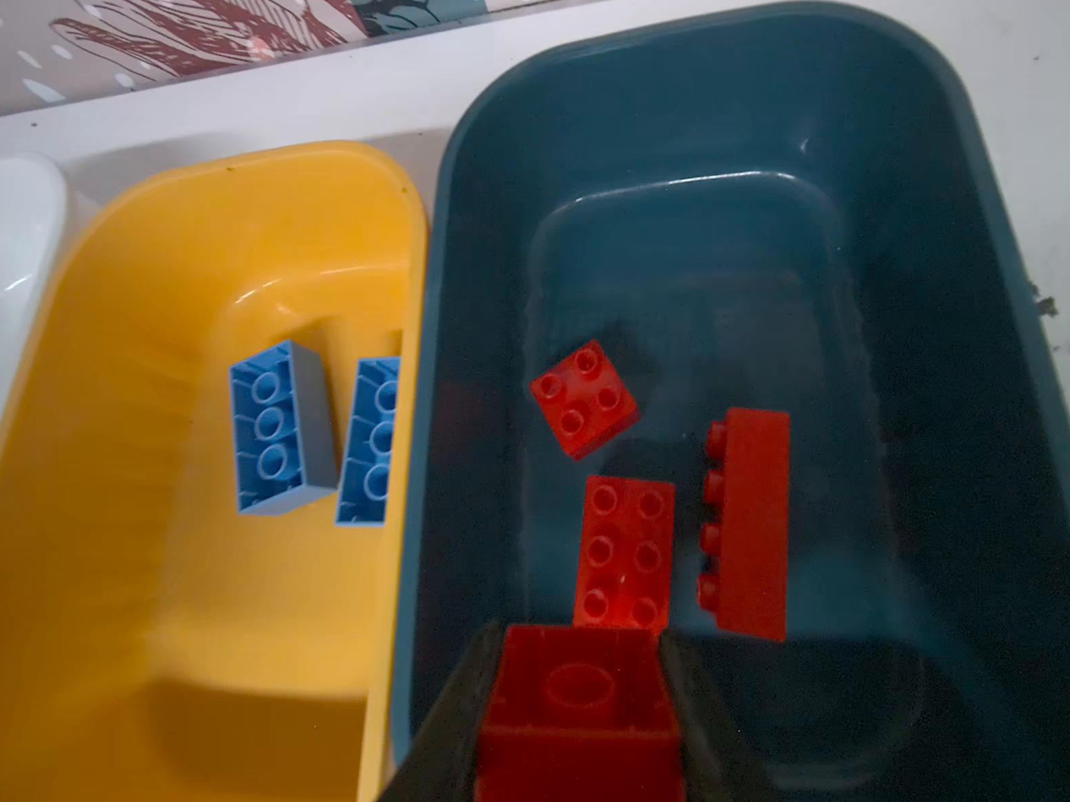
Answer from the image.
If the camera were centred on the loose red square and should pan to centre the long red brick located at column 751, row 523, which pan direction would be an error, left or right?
Left

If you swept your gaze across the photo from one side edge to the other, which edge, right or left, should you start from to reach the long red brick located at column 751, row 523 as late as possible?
Left

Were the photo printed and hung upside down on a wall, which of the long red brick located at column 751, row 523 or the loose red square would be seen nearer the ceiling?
The long red brick

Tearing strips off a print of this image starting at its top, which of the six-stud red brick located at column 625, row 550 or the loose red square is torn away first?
The loose red square

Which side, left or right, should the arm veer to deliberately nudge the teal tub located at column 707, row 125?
Right

